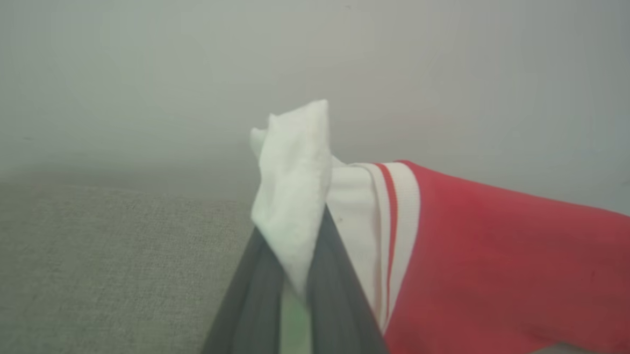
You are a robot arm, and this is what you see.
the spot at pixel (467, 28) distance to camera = 28.8 cm
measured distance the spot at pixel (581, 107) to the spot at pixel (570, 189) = 18.0 cm
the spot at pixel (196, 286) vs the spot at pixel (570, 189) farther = the spot at pixel (570, 189)
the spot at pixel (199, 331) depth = 17.0 cm
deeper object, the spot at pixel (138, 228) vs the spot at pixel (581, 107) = the spot at pixel (581, 107)
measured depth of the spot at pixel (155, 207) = 24.0 cm
